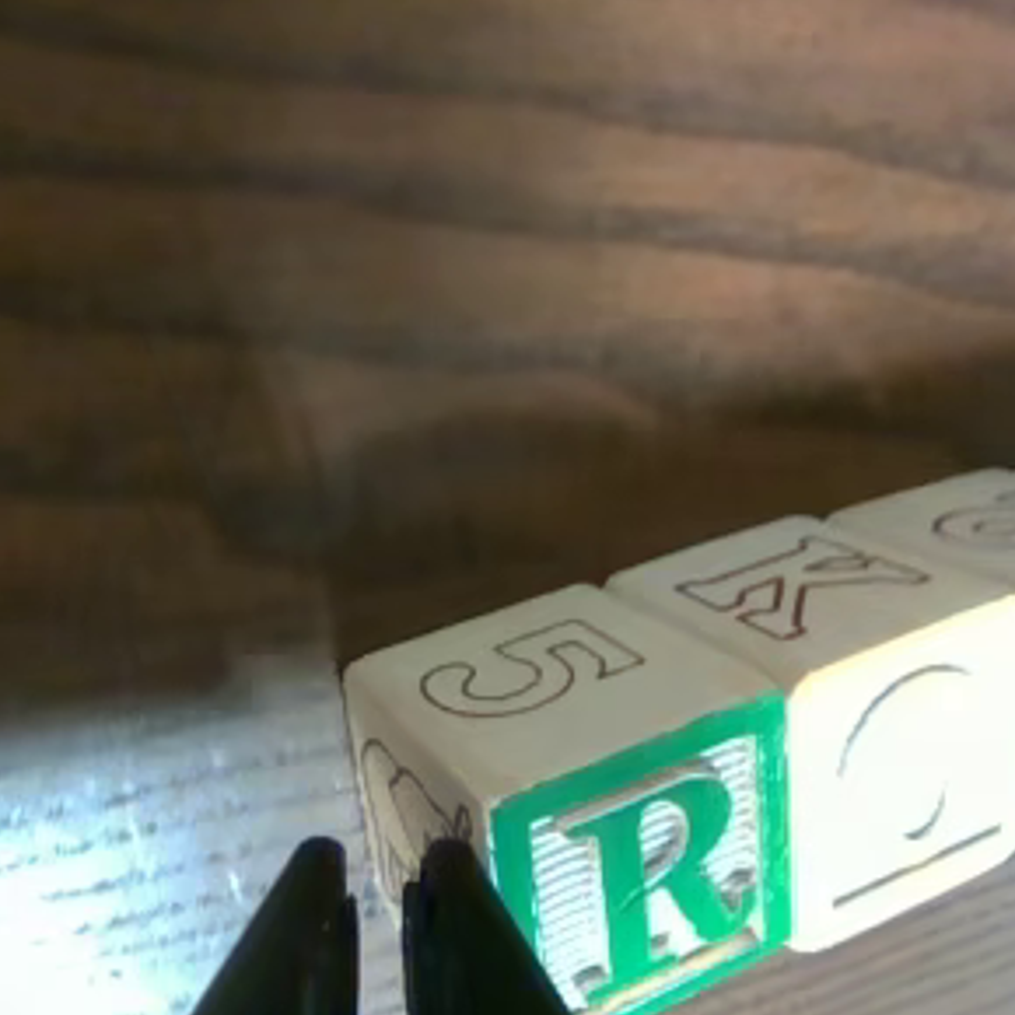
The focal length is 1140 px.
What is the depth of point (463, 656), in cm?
11.1
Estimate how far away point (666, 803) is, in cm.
9.3
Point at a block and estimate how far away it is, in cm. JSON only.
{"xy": [890, 638], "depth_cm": 10.2}
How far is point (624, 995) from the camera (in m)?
0.095
